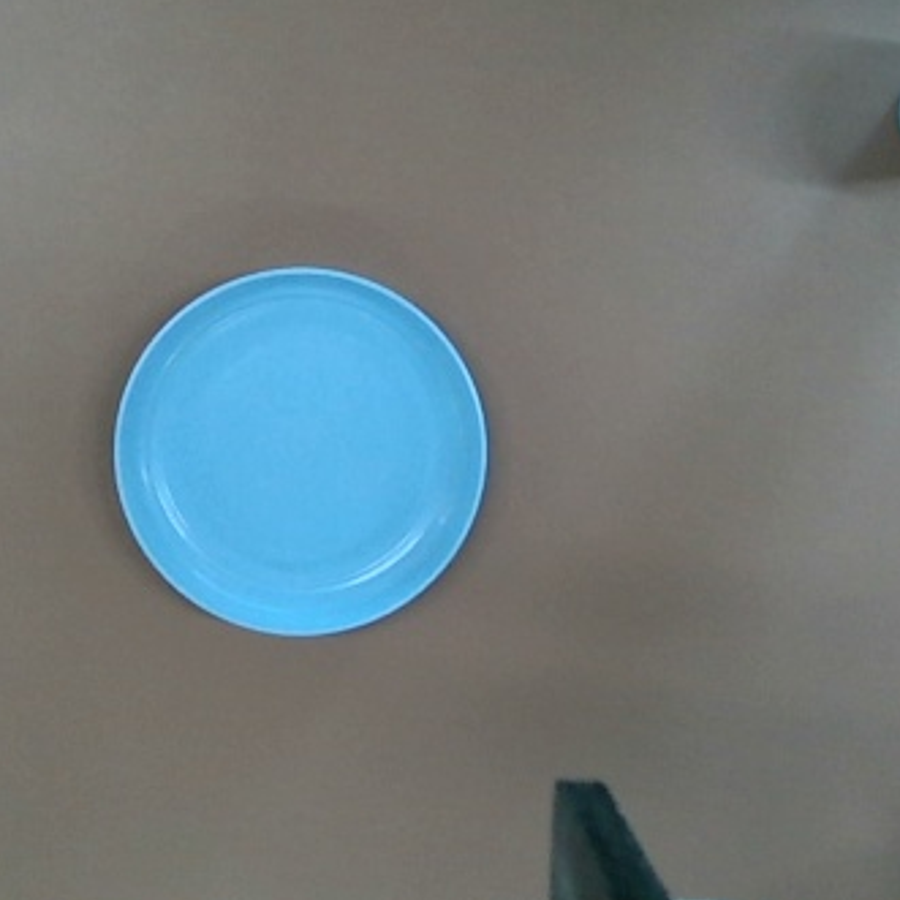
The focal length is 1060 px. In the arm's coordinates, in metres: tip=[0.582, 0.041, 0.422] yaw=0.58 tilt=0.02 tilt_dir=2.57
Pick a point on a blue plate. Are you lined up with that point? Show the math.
Blue plate: at (300, 450)
Spot straight below the gripper: (302, 457)
Gap right in the picture ≈ -0.002 m
Gap up in the picture ≈ 0.005 m
Picture right, in the arm's axes = (cos(yaw), sin(yaw)) = (cos(0.58), sin(0.58)) = (0.836, 0.548)
Picture up, in the arm's axes = (-sin(yaw), cos(yaw)) = (-0.548, 0.836)
Move = gap right × picture right + gap up × picture up = -0.002 × (0.836, 0.548) + 0.005 × (-0.548, 0.836) = (-0.004, 0.003) m
Target = tip + move = (0.582, 0.041) + (-0.004, 0.003) = (0.578, 0.044) m
Distance to move = √((-0.004)² + 0.003²) = 0.005 m
Lined up (within 0.02 m)? 0.005 < 0.02, so yes
